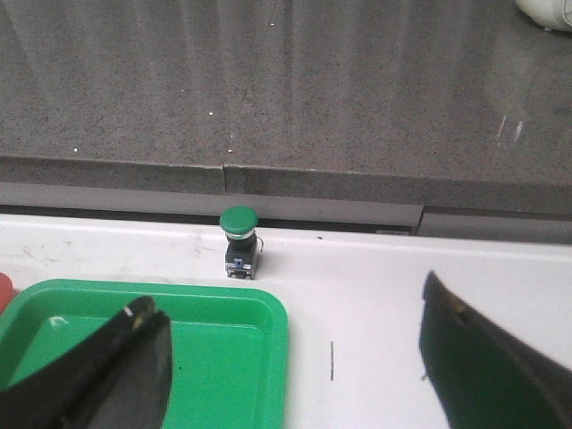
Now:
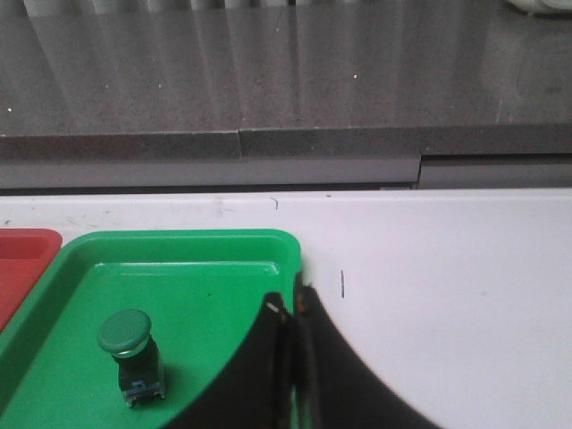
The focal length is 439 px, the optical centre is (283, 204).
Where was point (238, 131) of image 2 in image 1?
[222, 167]
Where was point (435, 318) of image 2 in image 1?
[433, 416]
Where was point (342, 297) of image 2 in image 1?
[331, 380]
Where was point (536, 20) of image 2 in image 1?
[553, 37]
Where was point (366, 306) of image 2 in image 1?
[358, 393]
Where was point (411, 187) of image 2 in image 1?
[410, 232]
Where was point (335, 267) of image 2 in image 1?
[324, 338]
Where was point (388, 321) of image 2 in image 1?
[381, 416]
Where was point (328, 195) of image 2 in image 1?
[319, 236]
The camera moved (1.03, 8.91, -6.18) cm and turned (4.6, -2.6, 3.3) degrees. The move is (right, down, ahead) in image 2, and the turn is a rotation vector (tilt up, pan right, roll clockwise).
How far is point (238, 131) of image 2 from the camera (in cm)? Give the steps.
Match in image 1: (222, 167)
Lens distortion: small
Without the rotation = (222, 167) rotated by (-4.6, 2.6, -3.3) degrees = (241, 205)
Disparity in y = 205 - 131 = 74 px
Pixels from centre = 205 - 204 = 1 px
Depth = (focal length * move down - pixels from centre * move ahead) / disparity = (439 * 8.91 - 1 * (-6.18)) / 74 = (3911.49 - (-6.18)) / 74 = 3917.67 / 74 = 52.9 cm
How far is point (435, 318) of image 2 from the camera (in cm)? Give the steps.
Match in image 1: (433, 416)
Lens distortion: small
Without the rotation = (433, 416) rotated by (-4.6, 2.6, -3.3) degrees = (477, 455)
Disparity in y = 455 - 318 = 137 px
Pixels from centre = 455 - 204 = 251 px
Depth = (focal length * move down - pixels from centre * move ahead) / disparity = (439 * 8.91 - 251 * (-6.18)) / 137 = (3911.49 - (-1551.18)) / 137 = 5462.67 / 137 = 39.9 cm
